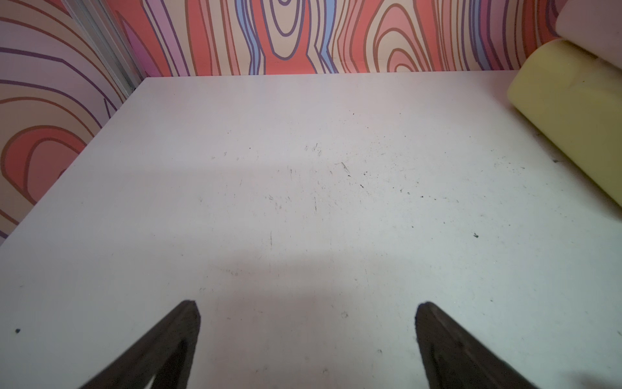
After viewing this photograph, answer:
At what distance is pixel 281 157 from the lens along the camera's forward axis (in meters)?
0.249

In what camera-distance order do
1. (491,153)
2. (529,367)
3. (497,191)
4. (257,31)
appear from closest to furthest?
(529,367), (497,191), (491,153), (257,31)

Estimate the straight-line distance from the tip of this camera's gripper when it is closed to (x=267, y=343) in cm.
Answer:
7.2

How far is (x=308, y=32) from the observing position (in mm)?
358

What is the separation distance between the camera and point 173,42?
0.357m

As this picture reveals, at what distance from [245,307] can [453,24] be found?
0.489 meters

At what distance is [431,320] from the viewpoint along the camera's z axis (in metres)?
0.085

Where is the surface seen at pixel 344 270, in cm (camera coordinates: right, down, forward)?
(2.5, 5.8, 17.1)

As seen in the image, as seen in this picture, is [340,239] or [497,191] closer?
[340,239]

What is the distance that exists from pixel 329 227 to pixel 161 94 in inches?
13.52

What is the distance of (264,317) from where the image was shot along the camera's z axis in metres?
0.153

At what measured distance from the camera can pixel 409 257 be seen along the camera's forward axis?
0.583 feet

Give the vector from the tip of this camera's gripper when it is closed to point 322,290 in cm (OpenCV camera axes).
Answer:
(0.7, 1.8, 6.8)

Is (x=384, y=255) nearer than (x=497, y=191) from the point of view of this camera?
Yes

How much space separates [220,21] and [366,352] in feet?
1.457

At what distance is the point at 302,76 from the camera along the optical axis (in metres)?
0.371

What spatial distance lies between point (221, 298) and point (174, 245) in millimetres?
64

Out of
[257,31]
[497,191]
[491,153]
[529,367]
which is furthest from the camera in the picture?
[257,31]

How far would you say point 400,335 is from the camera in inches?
5.76

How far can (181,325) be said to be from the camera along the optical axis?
0.083m

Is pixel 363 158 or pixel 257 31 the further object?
pixel 257 31

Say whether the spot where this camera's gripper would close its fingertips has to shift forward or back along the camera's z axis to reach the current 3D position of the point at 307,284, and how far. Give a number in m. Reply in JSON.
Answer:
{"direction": "forward", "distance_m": 0.070}

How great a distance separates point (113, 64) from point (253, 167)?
0.963 feet

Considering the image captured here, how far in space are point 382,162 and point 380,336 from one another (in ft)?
0.523

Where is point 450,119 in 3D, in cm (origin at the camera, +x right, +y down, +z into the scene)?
(18.5, -9.2, 29.2)

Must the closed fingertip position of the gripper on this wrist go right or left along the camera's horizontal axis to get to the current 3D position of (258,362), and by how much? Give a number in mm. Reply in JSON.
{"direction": "left", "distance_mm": 34}

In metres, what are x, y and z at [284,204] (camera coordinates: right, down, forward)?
(-0.027, 0.011, 0.210)
